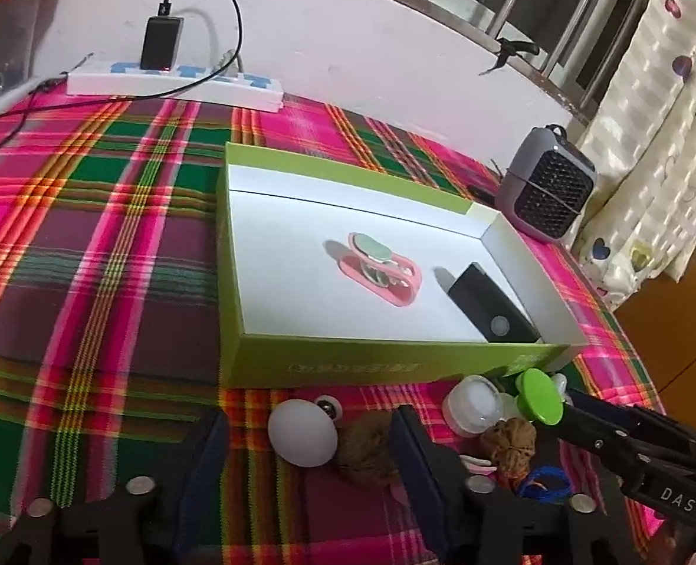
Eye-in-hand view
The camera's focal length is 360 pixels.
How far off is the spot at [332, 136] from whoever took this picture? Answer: Roughly 39.4 centimetres.
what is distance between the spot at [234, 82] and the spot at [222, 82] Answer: My estimate is 1.5 centimetres.
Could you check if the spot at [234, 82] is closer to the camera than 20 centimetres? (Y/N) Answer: N
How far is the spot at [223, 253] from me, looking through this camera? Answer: I'd estimate 15.6 centimetres.
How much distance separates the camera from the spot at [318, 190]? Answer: Around 24.9 centimetres.
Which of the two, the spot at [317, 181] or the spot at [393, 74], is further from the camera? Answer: The spot at [393, 74] is deeper.
